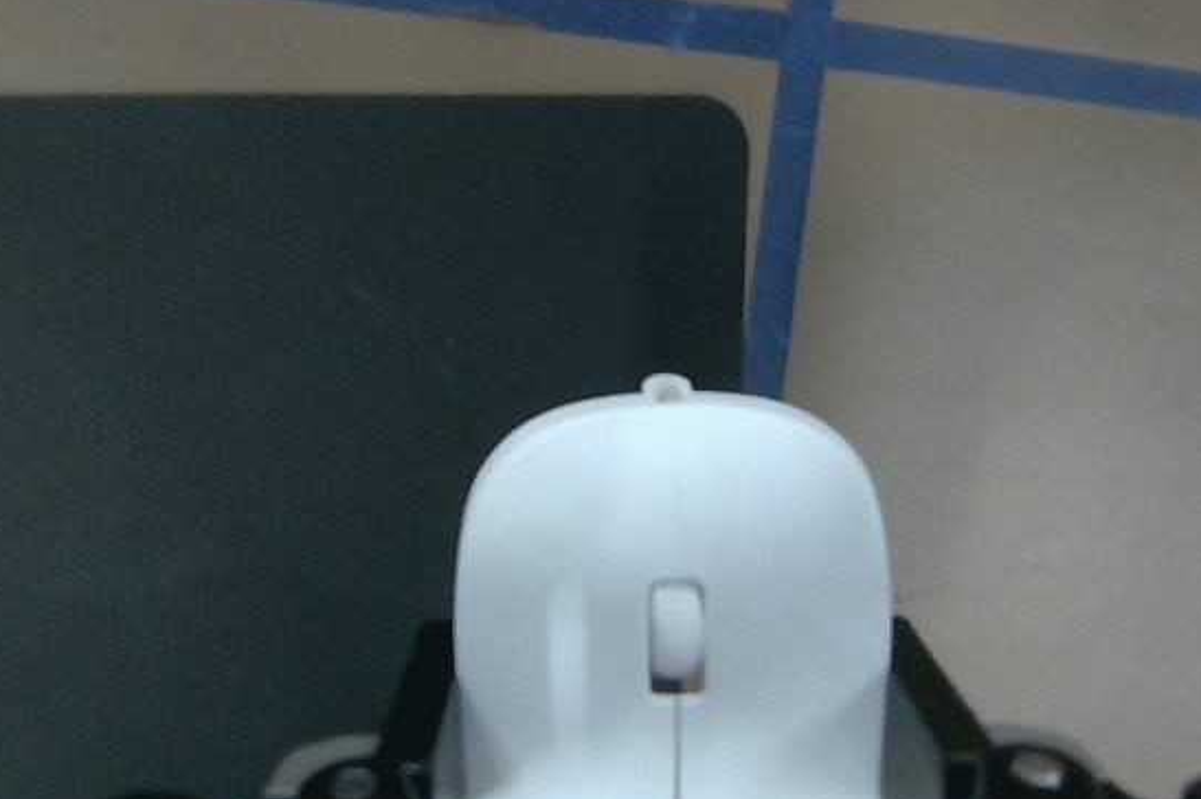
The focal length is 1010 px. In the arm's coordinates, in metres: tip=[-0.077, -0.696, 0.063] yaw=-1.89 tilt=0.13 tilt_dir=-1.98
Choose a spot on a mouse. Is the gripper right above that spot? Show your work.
Mouse: at (677, 604)
Where the gripper would land: (663, 677)
Error right in the image: about -0.004 m
Error up in the image: about 0.025 m
Image right, in the arm's axes = (cos(yaw), sin(yaw)) = (cos(-1.89), sin(-1.89)) = (-0.314, -0.949)
Image up, in the arm's axes = (-sin(yaw), cos(yaw)) = (0.949, -0.314)
Move = error right * image right + error up * image up = -0.004 * (-0.314, -0.949) + 0.025 * (0.949, -0.314) = (0.025, -0.004) m
New position = tip + move = (-0.077, -0.696) + (0.025, -0.004) = (-0.052, -0.700) m
Length of the move = sqrt(0.025^2 + (-0.004)^2) = 0.025 m
Lined up (within 0.02 m)? 0.025 >= 0.02, so no
